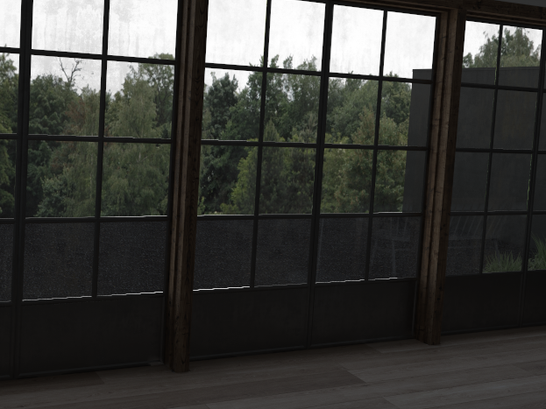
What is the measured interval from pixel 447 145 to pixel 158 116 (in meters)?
1.91

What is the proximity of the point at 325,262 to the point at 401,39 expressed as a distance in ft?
4.85

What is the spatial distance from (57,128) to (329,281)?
76.6 inches

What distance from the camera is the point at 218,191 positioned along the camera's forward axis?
14.5 feet

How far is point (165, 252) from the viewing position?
4.33 metres

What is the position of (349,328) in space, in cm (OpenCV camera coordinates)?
(49, 79, 500)

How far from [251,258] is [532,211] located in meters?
2.23

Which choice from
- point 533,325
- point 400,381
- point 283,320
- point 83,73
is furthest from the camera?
point 533,325

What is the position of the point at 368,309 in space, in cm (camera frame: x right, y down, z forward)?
(61, 67, 506)

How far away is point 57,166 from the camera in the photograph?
3.98m

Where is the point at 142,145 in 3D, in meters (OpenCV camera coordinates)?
(-0.71, -0.32, 4.18)

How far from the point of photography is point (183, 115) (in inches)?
165

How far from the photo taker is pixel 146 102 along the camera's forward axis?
164 inches

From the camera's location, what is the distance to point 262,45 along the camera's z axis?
4.43 metres

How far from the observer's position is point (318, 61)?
4.62 metres

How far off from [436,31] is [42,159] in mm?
2623

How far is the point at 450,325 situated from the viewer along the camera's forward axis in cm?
540

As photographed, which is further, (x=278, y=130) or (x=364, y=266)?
(x=364, y=266)

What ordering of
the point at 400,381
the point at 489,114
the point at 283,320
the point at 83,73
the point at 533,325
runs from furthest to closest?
the point at 533,325 → the point at 489,114 → the point at 283,320 → the point at 400,381 → the point at 83,73

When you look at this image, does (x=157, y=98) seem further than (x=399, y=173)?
No

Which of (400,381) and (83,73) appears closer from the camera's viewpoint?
(83,73)

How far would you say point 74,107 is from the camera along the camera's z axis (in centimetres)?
398

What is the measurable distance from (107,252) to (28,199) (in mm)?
521
